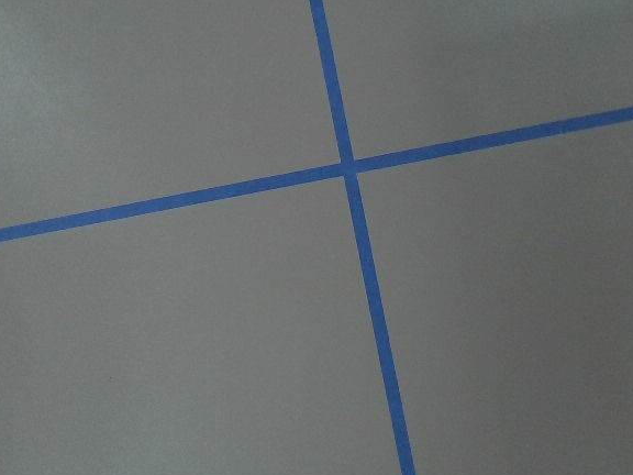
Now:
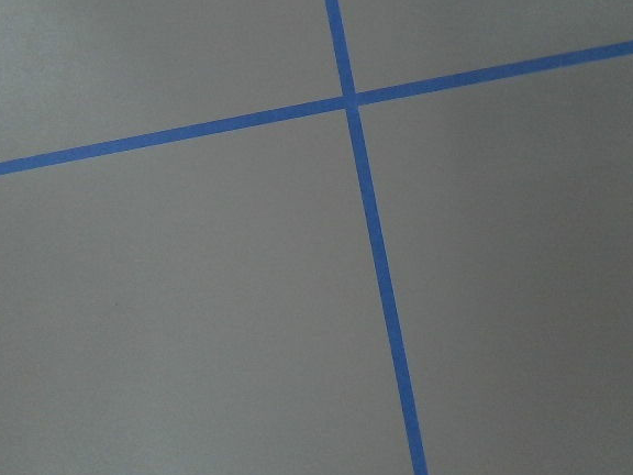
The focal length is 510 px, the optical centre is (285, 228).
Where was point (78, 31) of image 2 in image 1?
[69, 95]
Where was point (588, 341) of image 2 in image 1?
[591, 412]
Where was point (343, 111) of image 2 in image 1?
[341, 178]
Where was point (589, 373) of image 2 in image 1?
[592, 444]
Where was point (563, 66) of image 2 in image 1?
[563, 133]
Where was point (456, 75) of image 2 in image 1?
[456, 142]
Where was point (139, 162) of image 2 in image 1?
[132, 230]
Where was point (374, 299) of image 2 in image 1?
[374, 371]
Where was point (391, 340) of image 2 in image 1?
[393, 412]
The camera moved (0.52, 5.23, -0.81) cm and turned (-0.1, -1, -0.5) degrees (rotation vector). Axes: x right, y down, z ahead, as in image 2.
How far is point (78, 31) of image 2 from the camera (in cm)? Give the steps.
In image 1: (69, 95)
Lens distortion: small
Corrected for the turn = (69, 95) rotated by (0.1, 1, 0.5) degrees = (80, 93)
Parallax in y = 93 − 31 = 62 px
Pixels from centre = 93 − 228 = -135 px
Depth = (focal length × move down − pixels from centre × move ahead) ÷ parallax = (510 × 5.23 − (-135) × (-0.81)) ÷ 62 = (2667.3 − 109.35) ÷ 62 = 2557.95 ÷ 62 = 41.3 cm
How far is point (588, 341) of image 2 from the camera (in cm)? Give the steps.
In image 1: (591, 412)
Lens distortion: small
Corrected for the turn = (591, 412) rotated by (0.1, 1, 0.5) degrees = (601, 416)
Parallax in y = 416 − 341 = 75 px
Pixels from centre = 416 − 228 = 188 px
Depth = (focal length × move down − pixels from centre × move ahead) ÷ parallax = (510 × 5.23 − 188 × (-0.81)) ÷ 75 = (2667.3 − (-152.28)) ÷ 75 = 2819.58 ÷ 75 = 37.6 cm
